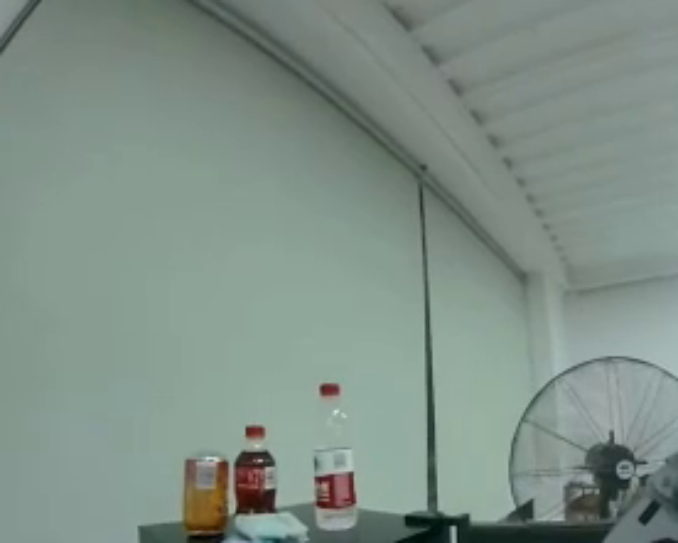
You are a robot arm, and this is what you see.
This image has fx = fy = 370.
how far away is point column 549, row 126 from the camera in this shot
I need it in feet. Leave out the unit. 6.4
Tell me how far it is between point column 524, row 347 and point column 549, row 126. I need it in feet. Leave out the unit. 5.7
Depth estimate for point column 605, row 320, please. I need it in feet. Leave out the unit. 9.6
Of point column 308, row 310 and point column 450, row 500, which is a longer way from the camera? point column 450, row 500
